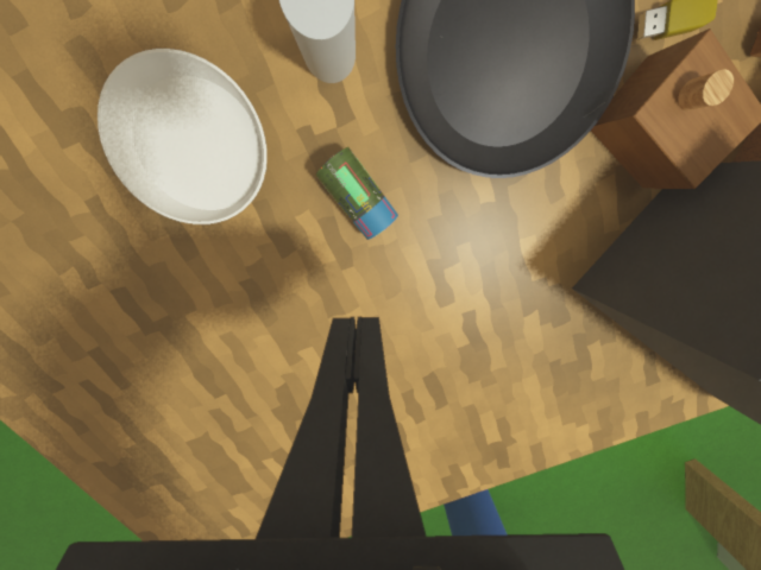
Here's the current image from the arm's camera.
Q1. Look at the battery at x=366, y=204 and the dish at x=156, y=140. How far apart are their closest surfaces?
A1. 28 millimeters.

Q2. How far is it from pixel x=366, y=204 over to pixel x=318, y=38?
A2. 76 millimeters.

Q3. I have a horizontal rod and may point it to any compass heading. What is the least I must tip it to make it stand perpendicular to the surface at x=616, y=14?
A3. 64°.

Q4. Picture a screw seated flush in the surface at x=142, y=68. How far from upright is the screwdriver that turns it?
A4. 69°.

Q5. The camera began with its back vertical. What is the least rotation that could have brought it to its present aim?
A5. 70°.

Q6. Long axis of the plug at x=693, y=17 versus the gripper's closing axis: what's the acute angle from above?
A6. 11°.

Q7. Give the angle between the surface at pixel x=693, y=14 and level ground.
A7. 0°.

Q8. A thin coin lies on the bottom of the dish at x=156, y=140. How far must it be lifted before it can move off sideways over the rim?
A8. 14 millimeters.

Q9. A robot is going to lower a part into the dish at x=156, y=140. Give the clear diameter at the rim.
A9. 84 millimeters.

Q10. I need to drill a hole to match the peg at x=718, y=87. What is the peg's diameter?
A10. 15 millimeters.

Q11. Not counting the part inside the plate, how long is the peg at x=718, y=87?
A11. 12 millimeters.

